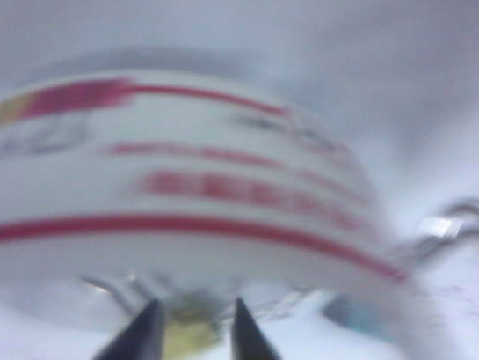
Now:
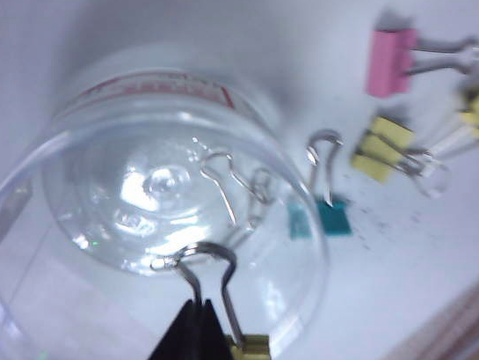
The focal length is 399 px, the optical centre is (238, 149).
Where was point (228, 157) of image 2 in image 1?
moved
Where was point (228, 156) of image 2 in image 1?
moved
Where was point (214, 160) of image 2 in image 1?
moved
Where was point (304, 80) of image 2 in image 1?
[462, 120]
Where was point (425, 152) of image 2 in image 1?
out of view
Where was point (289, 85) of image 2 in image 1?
[432, 125]
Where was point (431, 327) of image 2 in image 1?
out of view
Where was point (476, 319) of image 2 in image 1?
out of view
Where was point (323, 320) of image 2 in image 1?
out of view
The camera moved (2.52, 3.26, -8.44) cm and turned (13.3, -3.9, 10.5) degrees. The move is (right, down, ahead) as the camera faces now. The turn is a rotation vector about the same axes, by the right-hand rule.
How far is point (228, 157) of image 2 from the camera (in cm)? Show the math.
In image 1: it moved, so can't triangulate
Depth ≈ 16.9 cm
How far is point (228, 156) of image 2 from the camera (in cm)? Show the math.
In image 1: it moved, so can't triangulate
Depth ≈ 16.9 cm
